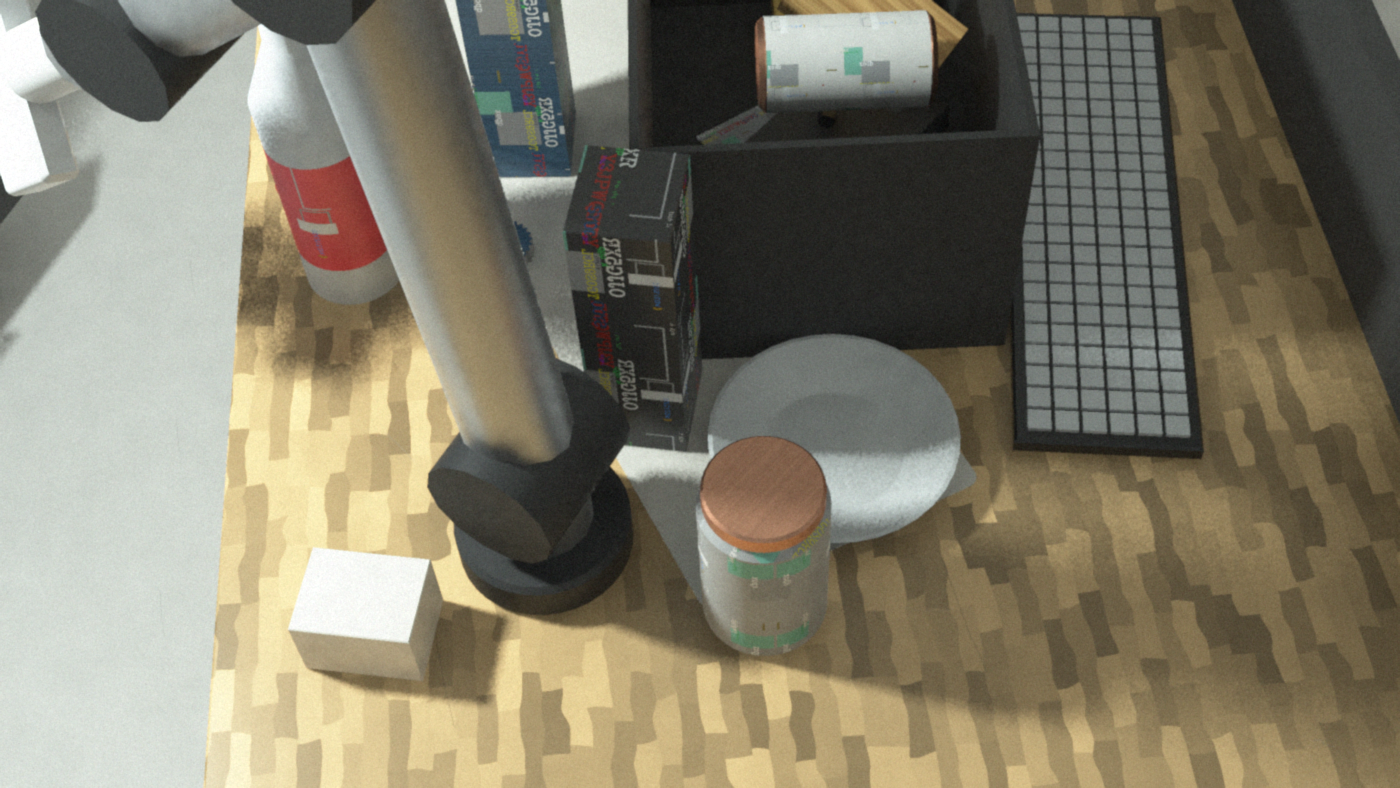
1. depth from camera for the point at column 191, row 408
a. 939.6 cm
b. 225.6 cm
c. 1917.3 cm
d. 460.4 cm
b
2. Where along the depth axis is the jar near column 764, row 544, counting from the camera?
a. 211.0 cm
b. 104.4 cm
b
3. Give the depth of the box near column 367, row 614 relative to the camera.
a. 180.4 cm
b. 112.8 cm
b
